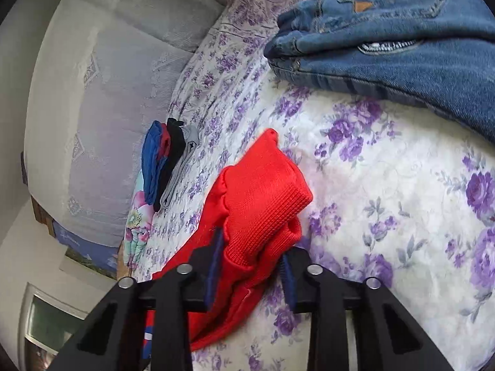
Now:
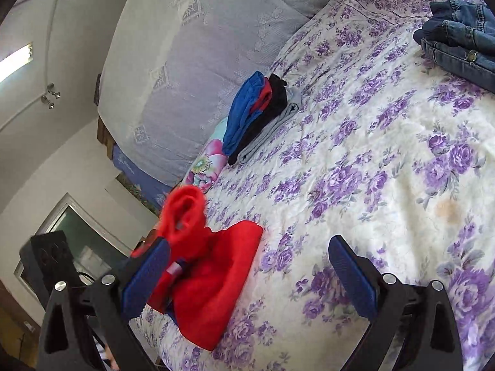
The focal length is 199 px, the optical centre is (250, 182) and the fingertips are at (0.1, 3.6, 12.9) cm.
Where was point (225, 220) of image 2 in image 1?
[165, 260]
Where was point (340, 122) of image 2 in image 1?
[221, 152]
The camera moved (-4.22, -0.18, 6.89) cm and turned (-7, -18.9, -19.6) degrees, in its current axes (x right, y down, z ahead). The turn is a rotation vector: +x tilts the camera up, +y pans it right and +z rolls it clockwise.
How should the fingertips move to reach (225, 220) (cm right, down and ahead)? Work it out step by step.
Match in image 1: (165, 260)
Lens distortion: too large to triangulate
Depth by eye ≈ 38.7 cm
Right of the camera = (x - centre x) × depth / focal length = (225 - 250) × 38.7 / 199 = -4.9 cm
Down from the camera = (y - centre y) × depth / focal length = (220 - 182) × 38.7 / 199 = 7.4 cm
From the fingertips = (right, down, depth) - fingertips = (-4.9, 7.4, 38.7) - (0.1, 3.6, 12.9) = (-5.0, 3.8, 25.8) cm
If I closed now, would that point be between the fingertips? no
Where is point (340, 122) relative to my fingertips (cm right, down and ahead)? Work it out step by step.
Match in image 1: (221, 152)
Lens distortion: too large to triangulate
Depth by eye ≈ 24.4 cm
Right of the camera ≈ 12.4 cm
Down from the camera ≈ -8.2 cm
From the fingertips = (right, down, depth) - fingertips = (12.4, -8.2, 24.4) - (0.1, 3.6, 12.9) = (12.3, -11.8, 11.5) cm
If I closed now, would that point be between the fingertips? no
